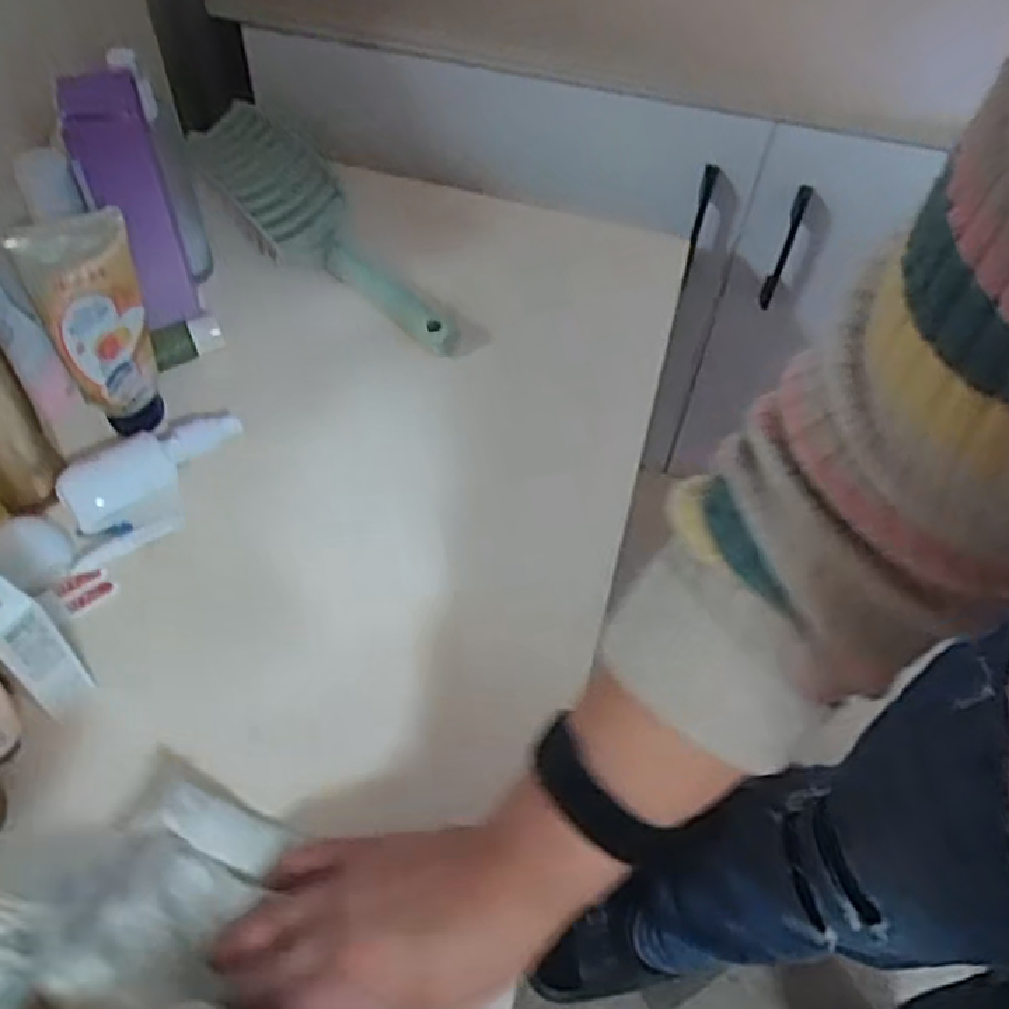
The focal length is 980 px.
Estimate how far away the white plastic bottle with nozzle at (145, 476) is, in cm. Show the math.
Edges: (66, 509), (238, 418)
Actual span across the view ~ 11.4 cm
Apparent span = sqrt((238 - 66)**2 + (509 - 418)**2) = 195 px
Distance from the camera = focal length * actual span / apparent span = 980 * 11.4 / 195 = 57.3 cm
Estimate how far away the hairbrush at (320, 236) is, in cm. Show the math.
Edges: (232, 102), (440, 355)
Actual span across the view ~ 22.0 cm
Apparent span = sqrt((440 - 232)**2 + (355 - 102)**2) = 328 px
Distance from the camera = focal length * actual span / apparent span = 980 * 22.0 / 328 = 65.7 cm
